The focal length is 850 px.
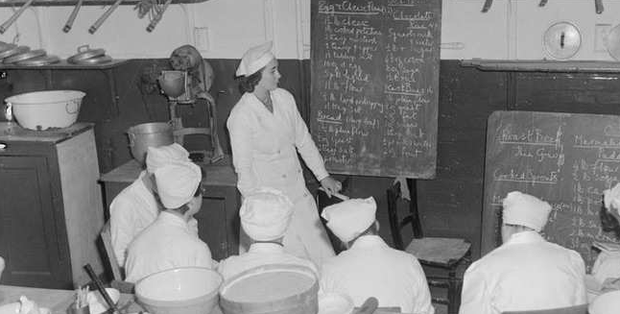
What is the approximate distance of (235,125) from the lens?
4941 mm

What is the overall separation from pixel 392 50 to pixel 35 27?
8.94 feet

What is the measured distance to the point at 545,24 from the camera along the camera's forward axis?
5.19 meters

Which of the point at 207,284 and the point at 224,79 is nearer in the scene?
the point at 207,284

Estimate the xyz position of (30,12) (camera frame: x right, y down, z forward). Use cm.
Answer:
(-207, -107, 629)

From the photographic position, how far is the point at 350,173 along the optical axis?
577 cm

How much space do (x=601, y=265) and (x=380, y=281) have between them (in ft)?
4.58

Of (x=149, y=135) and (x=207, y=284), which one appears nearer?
(x=207, y=284)

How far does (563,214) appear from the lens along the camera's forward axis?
5.17 meters

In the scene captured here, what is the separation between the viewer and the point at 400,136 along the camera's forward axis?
5601 mm

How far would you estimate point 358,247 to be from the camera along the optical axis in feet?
11.0

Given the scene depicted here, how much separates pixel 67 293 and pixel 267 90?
6.85 ft

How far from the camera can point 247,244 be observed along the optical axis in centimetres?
515

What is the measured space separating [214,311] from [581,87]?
3128 millimetres

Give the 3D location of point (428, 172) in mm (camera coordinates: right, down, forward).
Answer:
(782, 101, 5591)

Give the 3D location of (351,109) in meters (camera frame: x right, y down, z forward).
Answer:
(0.28, -0.31, 5.67)

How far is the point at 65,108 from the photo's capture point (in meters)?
5.89

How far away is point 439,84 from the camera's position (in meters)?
5.49

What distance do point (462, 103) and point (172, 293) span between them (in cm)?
303

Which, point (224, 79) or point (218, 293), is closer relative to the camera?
point (218, 293)

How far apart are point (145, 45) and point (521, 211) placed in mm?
3517
